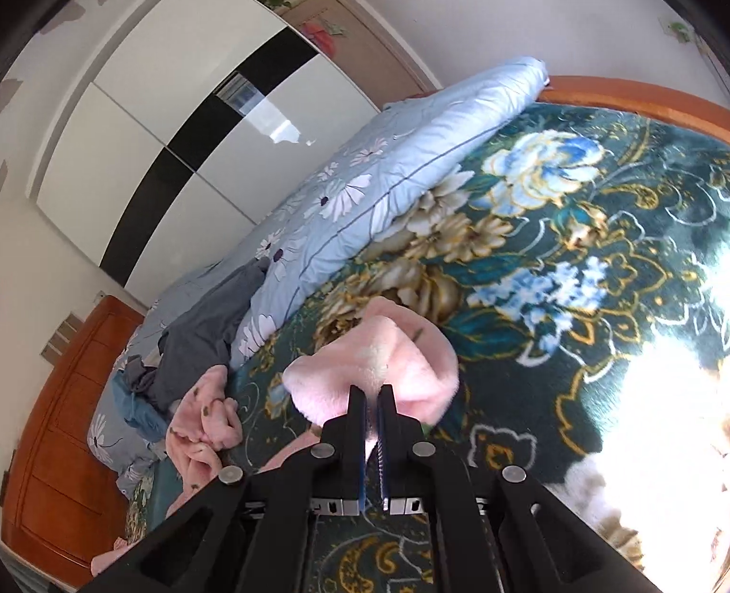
How far is the point at <385, 166> from where the picture was taken? A rough figure will do. -> 47 cm.
Compare the depth of the point at <194, 123> and the point at <160, 504>; which is closer to the camera? -> The point at <160, 504>.
Give me the direct distance from the point at <516, 125> to the point at <164, 420>. A rough figure will do. -> 91 cm.
Measured from the camera, is the point at <171, 126> farther than the point at <164, 420>? Write 1 for yes and 0 for no. -> 1
What distance separates the point at <326, 307> from the camera? A rough figure will do. -> 46 cm.
Guess how far the point at <516, 125> is from the lens. A rough figure will do. -> 40 cm.
In three-dimensional space, how far apart are the point at <171, 126> and the point at <385, 166>? A rough figure will do. -> 167 cm.
The point at <194, 123> from the point at <326, 307>, distance? A rough figure will do. -> 167 cm.
